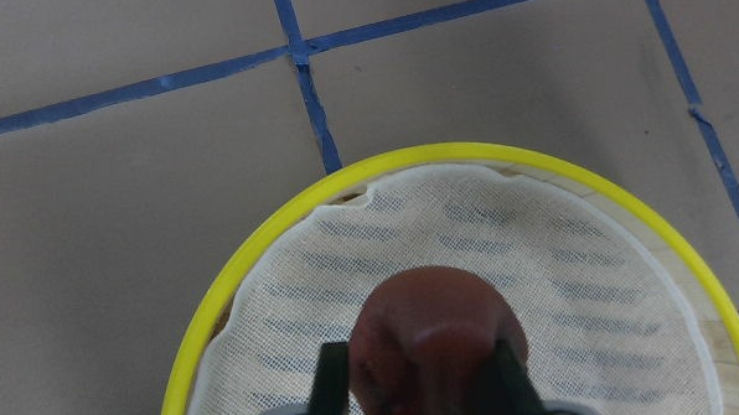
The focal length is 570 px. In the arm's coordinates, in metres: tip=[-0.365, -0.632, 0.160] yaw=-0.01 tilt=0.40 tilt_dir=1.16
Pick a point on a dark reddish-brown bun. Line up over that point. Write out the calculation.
Dark reddish-brown bun: pixel (437, 369)
Spot straight below the gripper: (414, 379)
Error right in the image ≈ 0.002 m
Error up in the image ≈ 0.004 m
Image right, in the arm's axes = (cos(yaw), sin(yaw)) = (cos(-0.01), sin(-0.01)) = (1.000, -0.010)
Image up, in the arm's axes = (-sin(yaw), cos(yaw)) = (0.010, 1.000)
Move = error right × image right + error up × image up = 0.002 × (1.000, -0.010) + 0.004 × (0.010, 1.000) = (0.002, 0.004) m
New position = tip + move = (-0.365, -0.632) + (0.002, 0.004) = (-0.363, -0.628) m
Length of the move = √(0.002² + 0.004²) = 0.004 m
Lined up before the move (within 0.02 m)? 0.004 < 0.02, so yes
